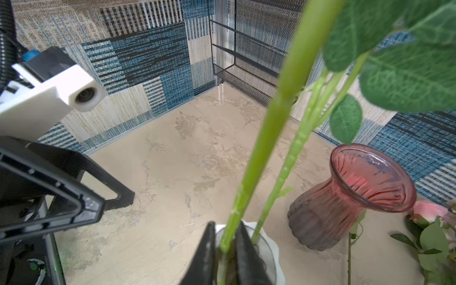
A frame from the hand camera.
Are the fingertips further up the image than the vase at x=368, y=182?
No.
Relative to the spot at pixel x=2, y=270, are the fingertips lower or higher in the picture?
Higher.
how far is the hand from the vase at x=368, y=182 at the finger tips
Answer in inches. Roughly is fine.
10 in.
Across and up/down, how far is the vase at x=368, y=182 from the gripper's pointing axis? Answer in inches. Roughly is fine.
9 in to the right / 3 in down.
